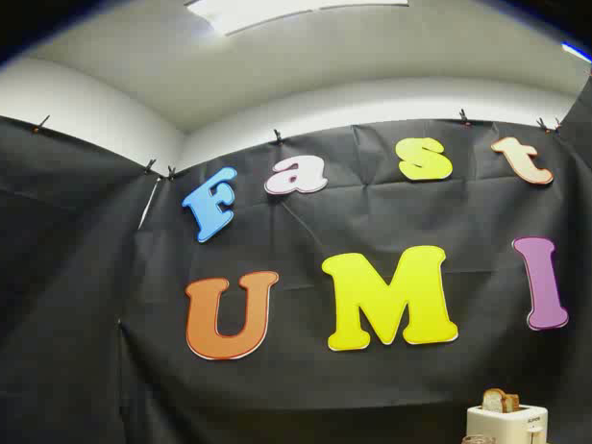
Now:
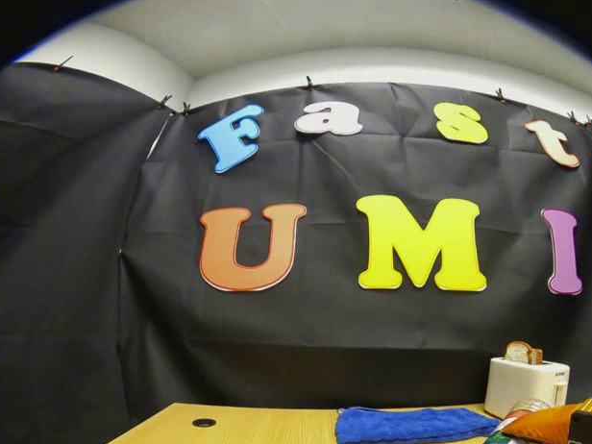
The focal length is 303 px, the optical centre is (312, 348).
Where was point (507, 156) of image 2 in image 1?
[475, 186]
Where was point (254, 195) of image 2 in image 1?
[232, 263]
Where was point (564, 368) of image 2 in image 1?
[541, 412]
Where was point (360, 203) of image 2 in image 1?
[326, 264]
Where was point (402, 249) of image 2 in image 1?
[368, 308]
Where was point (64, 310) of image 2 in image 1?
[71, 375]
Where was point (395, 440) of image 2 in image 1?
out of view
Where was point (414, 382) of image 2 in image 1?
[389, 437]
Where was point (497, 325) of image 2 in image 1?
[474, 372]
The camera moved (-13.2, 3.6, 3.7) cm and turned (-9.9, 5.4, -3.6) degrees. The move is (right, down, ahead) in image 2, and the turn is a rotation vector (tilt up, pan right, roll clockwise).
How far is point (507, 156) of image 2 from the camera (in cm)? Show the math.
Match in image 1: (475, 186)
Lens distortion: too large to triangulate
Estimated depth ≈ 59.3 cm
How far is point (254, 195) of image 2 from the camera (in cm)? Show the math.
Match in image 1: (232, 263)
Lens distortion: too large to triangulate
Estimated depth ≈ 71.6 cm
